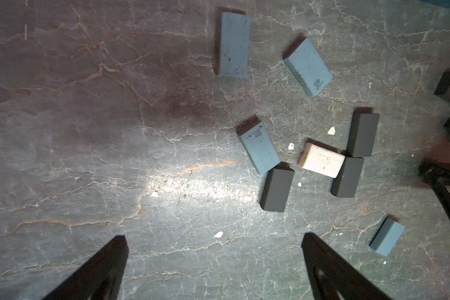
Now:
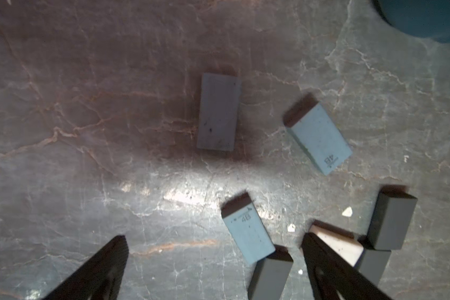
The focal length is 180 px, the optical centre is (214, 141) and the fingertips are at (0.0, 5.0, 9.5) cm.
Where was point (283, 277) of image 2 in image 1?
[288, 185]
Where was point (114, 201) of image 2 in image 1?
[150, 129]
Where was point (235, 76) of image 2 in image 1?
[246, 15]
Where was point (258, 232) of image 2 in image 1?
[267, 146]
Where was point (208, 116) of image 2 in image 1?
[227, 47]
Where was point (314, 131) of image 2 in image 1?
[305, 59]
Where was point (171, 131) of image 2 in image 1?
[196, 65]
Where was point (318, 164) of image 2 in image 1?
[309, 87]
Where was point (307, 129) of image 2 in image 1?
[300, 58]
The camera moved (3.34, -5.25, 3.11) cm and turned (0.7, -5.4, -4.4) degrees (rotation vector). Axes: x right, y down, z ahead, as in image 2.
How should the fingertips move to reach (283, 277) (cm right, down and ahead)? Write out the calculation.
Match in image 1: (288, 185)
Lens distortion: small
With the camera's turn undone = (288, 185) rotated by (-0.7, 5.4, 4.4) degrees = (305, 196)
Shift in y = 196 - 277 = -81 px
Pixels from centre = 196 - 141 = 55 px
Depth = (focal length · move down - pixels from centre · move ahead) / shift = (180 · (-5.25) - 55 · 3.11) / (-81) = (-945 - 171.05) / (-81) = -1116.05 / (-81) = 13.8 cm
Right of the camera ≈ 5.3 cm
Down from the camera ≈ 9.8 cm
Offset = (right, down, depth) - fingertips = (5.3, 9.8, 13.8) - (0.0, 5.0, 9.5) = (5.3, 4.8, 4.3) cm
If I closed now, would that point be between the fingertips? no
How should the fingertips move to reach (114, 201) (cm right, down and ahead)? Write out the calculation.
Match in image 1: (150, 129)
Lens distortion: small
With the camera's turn undone = (150, 129) rotated by (-0.7, 5.4, 4.4) degrees = (170, 127)
Shift in y = 127 - 201 = -74 px
Pixels from centre = 127 - 141 = -14 px
Depth = (focal length · move down - pixels from centre · move ahead) / shift = (180 · (-5.25) - (-14) · 3.11) / (-74) = (-945 - (-43.54)) / (-74) = -901.46 / (-74) = 12.2 cm
Right of the camera ≈ -6.8 cm
Down from the camera ≈ 3.8 cm
Offset = (right, down, depth) - fingertips = (-6.8, 3.8, 12.2) - (0.0, 5.0, 9.5) = (-6.8, -1.2, 2.7) cm
If I closed now, would that point be between the fingertips? no
